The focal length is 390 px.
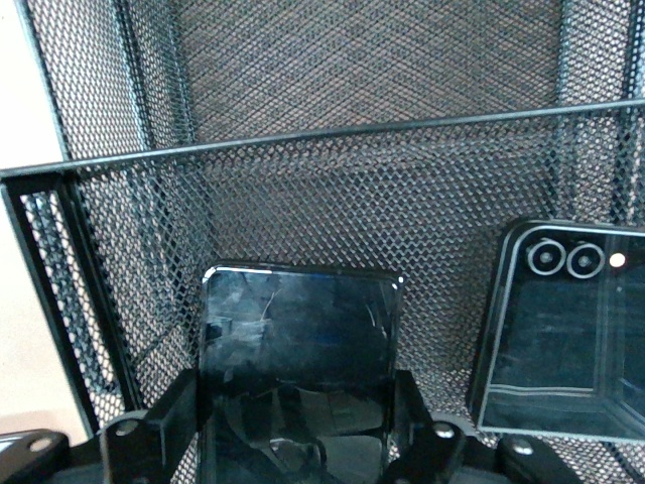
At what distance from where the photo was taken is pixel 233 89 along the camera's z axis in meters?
0.25

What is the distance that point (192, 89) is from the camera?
24.9cm

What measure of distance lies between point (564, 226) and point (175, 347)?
0.619ft

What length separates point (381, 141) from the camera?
10.19 inches

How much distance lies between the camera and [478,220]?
26.9cm

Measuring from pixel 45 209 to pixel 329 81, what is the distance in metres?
0.18

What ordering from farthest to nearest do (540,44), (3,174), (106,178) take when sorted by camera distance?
1. (540,44)
2. (106,178)
3. (3,174)

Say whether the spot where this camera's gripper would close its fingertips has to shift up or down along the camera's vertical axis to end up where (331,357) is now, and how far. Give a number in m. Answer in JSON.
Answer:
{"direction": "up", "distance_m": 0.020}

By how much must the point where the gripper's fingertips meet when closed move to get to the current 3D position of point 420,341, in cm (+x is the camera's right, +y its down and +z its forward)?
(8.3, 1.4, 13.0)

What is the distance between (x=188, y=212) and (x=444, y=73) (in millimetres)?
184

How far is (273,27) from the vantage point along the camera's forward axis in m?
0.24

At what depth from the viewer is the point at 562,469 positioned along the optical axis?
9.4cm

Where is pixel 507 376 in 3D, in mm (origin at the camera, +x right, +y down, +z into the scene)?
(68, 50, 144)

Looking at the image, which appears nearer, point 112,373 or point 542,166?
point 112,373

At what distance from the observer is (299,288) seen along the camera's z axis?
135mm

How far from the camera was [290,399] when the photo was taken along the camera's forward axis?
0.451 feet

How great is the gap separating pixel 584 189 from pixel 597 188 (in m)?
0.02

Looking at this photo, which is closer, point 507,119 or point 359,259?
point 507,119

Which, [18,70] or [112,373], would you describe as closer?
[112,373]

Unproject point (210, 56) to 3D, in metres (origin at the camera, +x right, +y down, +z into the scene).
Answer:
(-0.072, -0.118, 0.244)

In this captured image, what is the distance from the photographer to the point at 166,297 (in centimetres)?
20.0

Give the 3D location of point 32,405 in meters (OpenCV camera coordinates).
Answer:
(-0.238, 0.132, 0.314)

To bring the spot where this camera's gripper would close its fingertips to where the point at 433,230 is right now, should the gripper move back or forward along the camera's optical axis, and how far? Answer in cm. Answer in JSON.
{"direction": "forward", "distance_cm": 10.7}

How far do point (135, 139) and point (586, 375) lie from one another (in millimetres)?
215

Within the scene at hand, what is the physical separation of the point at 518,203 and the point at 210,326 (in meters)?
0.22

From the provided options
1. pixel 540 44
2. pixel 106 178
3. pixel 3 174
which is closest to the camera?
pixel 3 174

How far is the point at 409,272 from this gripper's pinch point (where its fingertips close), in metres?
0.14
